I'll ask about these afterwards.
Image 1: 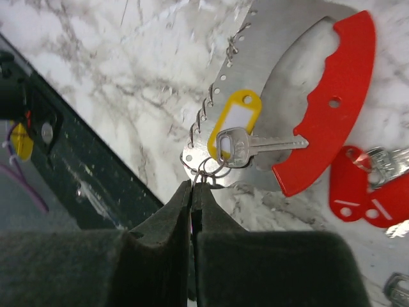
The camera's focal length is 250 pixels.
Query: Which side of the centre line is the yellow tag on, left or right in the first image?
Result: left
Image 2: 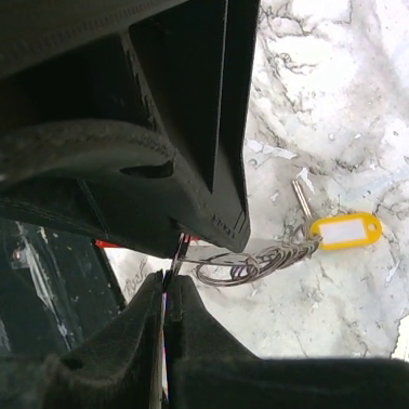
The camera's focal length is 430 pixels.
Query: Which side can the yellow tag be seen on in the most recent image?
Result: right
